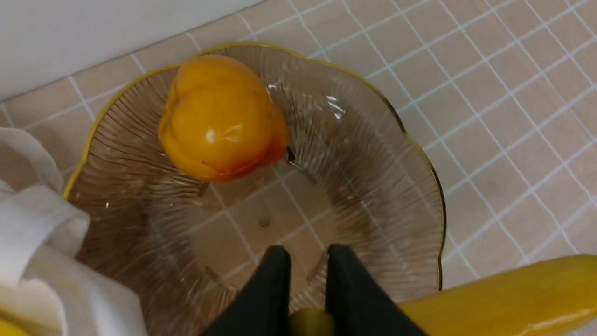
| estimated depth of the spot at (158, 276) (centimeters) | 28.4 |
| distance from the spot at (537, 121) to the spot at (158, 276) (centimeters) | 36.2 |
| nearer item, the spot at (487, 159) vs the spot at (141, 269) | spot at (141, 269) |
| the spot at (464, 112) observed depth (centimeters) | 39.0 |
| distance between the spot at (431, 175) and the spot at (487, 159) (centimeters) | 9.1 |
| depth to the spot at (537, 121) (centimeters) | 40.3 |
